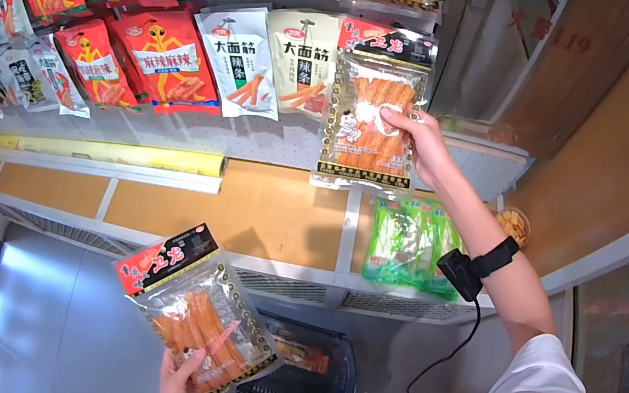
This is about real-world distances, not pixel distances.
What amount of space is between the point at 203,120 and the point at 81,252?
1.305 metres

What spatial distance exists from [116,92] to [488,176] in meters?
0.960

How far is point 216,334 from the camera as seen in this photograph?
15.36 inches

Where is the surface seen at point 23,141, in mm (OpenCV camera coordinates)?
(-1301, -268, 1075)

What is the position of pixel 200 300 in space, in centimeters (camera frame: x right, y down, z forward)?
(-14.2, 12.8, 38.9)

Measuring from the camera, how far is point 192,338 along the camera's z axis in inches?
14.90

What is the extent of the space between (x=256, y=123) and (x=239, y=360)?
0.591 m

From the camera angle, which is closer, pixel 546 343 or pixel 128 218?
pixel 546 343

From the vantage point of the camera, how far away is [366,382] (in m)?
1.291

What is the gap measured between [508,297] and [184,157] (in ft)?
3.171

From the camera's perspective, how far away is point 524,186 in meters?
0.886

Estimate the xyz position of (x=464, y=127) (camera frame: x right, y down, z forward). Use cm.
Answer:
(53.0, -24.9, 109.6)

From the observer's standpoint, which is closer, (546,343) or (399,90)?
(546,343)

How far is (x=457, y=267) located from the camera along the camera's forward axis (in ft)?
1.278

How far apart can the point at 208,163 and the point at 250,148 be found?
0.530 ft

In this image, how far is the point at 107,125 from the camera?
92.4cm

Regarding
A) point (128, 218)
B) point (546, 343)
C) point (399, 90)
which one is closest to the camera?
point (546, 343)

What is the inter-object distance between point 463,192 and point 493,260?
8.9 centimetres

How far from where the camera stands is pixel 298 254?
0.922 m

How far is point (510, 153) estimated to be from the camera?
74.3cm

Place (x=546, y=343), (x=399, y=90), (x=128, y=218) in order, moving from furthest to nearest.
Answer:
(x=128, y=218) → (x=399, y=90) → (x=546, y=343)

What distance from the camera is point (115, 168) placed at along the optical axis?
1.023 meters
